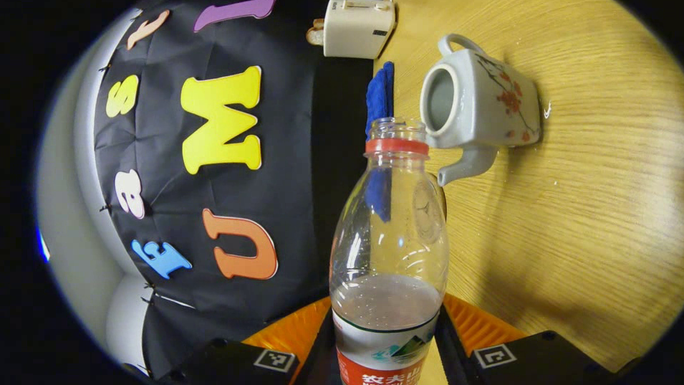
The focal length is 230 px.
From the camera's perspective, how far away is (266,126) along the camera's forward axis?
0.616m

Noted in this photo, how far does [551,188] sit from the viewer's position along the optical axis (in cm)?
9.6

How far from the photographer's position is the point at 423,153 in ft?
0.309

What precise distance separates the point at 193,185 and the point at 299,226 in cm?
41.4

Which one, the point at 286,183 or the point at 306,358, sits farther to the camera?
the point at 286,183

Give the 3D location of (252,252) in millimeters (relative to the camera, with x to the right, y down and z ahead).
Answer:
(-310, 218, 710)

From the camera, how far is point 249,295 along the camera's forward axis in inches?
29.15

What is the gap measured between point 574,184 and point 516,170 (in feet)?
0.178

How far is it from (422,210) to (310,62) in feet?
2.162

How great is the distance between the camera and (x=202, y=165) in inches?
25.37

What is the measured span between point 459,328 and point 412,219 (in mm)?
63

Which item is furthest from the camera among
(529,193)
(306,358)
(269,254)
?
(269,254)

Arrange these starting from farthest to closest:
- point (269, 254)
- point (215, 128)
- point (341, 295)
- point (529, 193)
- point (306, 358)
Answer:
point (269, 254)
point (215, 128)
point (529, 193)
point (341, 295)
point (306, 358)

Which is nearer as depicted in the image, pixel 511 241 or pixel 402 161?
pixel 402 161

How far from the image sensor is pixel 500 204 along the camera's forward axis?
14.9 centimetres

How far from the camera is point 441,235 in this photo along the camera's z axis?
91mm

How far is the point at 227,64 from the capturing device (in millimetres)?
547

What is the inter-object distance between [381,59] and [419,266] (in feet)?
1.942

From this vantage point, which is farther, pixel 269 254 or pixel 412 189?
pixel 269 254

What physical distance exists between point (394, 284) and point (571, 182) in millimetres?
117

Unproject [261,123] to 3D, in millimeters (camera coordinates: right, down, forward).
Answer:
(-243, -225, 614)

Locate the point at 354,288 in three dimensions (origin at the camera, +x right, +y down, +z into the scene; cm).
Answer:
(0.4, 4.6, 8.9)

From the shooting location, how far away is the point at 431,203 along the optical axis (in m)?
0.091
